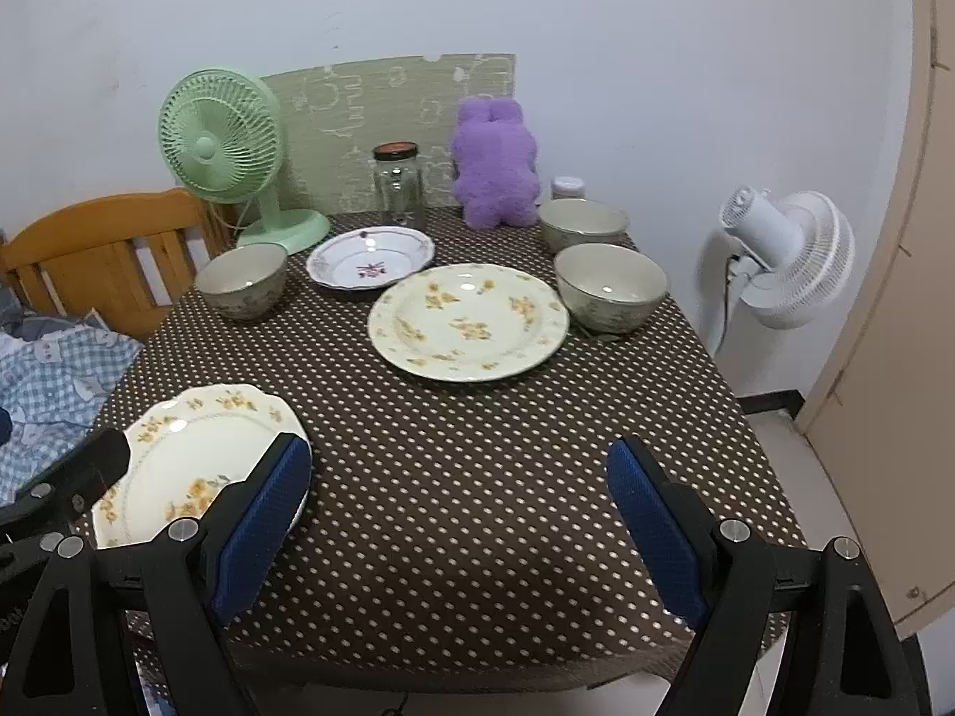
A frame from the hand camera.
Which lateral direction should the smaller beige bowl at pixel x=246, y=267 be displaced in so that it is horizontally centred in the frame, the camera remaining stationary?
=> right
Which horizontal direction does the smaller beige bowl at pixel x=246, y=267 take toward the small white fan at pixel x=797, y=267 in this image, right or left?
=> right
the move from the purple plush at pixel x=494, y=149 to the smaller beige bowl at pixel x=246, y=267 in camera left/right, up/down, forward/back?
=> 33.8cm left, 19.4cm down, 10.5cm back
Is the purple plush narrow enough to go between the gripper's fingers at their full opening of 30cm? Return a boolean.
=> true
Vertical direction only, in the image: which way is the purple plush from the small white fan, up or down?
=> up
